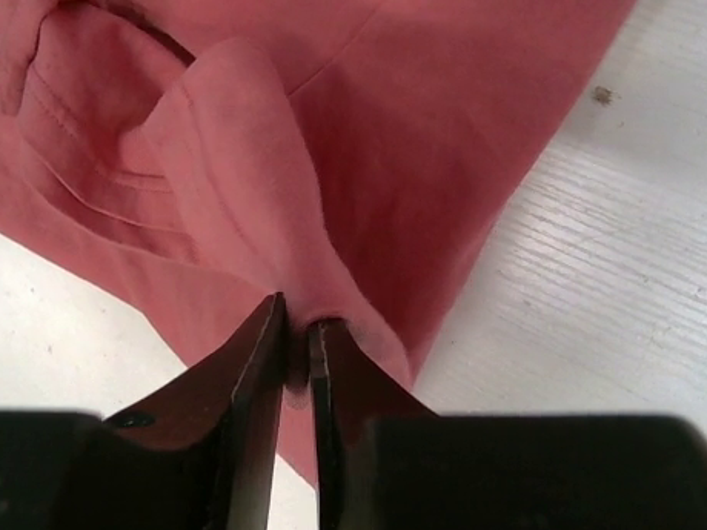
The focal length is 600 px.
Prompt: Can you tell if pixel (x=600, y=493) is closer to the camera than pixel (x=618, y=281)?
Response: Yep.

Prompt: Can you tell if pixel (x=57, y=157) is closer to the camera than pixel (x=451, y=361)?
Response: Yep.

Prompt: Can you tell if pixel (x=272, y=220) is closer to the camera than pixel (x=117, y=226)?
Response: Yep.

Prompt: Would you say pixel (x=397, y=157) sits under 100 mm away from the camera?
Response: Nope.

Prompt: Pixel (x=57, y=157) and pixel (x=117, y=226): distance, in mm? Number only.
Response: 35

Prompt: What's the spatial distance between pixel (x=272, y=220) and pixel (x=600, y=493), in mm? Number only.
Response: 133

Prompt: Distance, pixel (x=618, y=281) to pixel (x=451, y=361), in mm? Number only.
Response: 77

